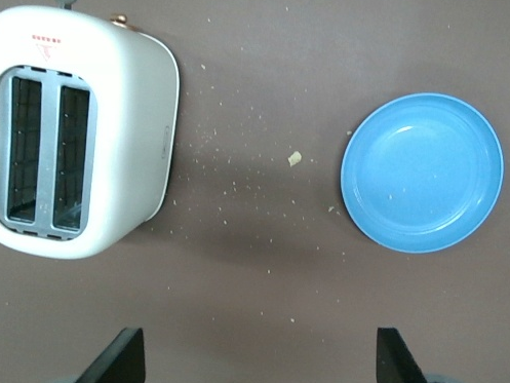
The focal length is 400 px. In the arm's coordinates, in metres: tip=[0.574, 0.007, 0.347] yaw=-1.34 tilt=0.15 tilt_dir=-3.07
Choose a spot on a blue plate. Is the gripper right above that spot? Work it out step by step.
Blue plate: pixel (423, 165)
Where the gripper would land: (284, 169)
Offset right in the picture ≈ 0.173 m
Offset up in the picture ≈ 0.003 m
Picture right, in the arm's axes = (cos(yaw), sin(yaw)) = (cos(-1.34), sin(-1.34)) = (0.229, -0.973)
Picture up, in the arm's axes = (-sin(yaw), cos(yaw)) = (0.973, 0.229)
Move = offset right × picture right + offset up × picture up = 0.173 × (0.229, -0.973) + 0.003 × (0.973, 0.229) = (0.043, -0.168) m
New position = tip + move = (0.574, 0.007) + (0.043, -0.168) = (0.617, -0.161) m
Length of the move = √(0.043² + (-0.168)²) = 0.173 m
Lined up (within 0.02 m)? 0.173 ≥ 0.02, so no
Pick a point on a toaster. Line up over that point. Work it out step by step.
Toaster: pixel (79, 88)
Where the gripper would land: (284, 169)
Offset right in the picture ≈ -0.170 m
Offset up in the picture ≈ 0.104 m
Picture right, in the arm's axes = (cos(yaw), sin(yaw)) = (cos(-1.34), sin(-1.34)) = (0.229, -0.973)
Picture up, in the arm's axes = (-sin(yaw), cos(yaw)) = (0.973, 0.229)
Move = offset right × picture right + offset up × picture up = -0.170 × (0.229, -0.973) + 0.104 × (0.973, 0.229) = (0.062, 0.189) m
New position = tip + move = (0.574, 0.007) + (0.062, 0.189) = (0.636, 0.196) m
Length of the move = √(0.062² + 0.189²) = 0.199 m
Lined up before the move (within 0.02 m)? 0.199 ≥ 0.02, so no
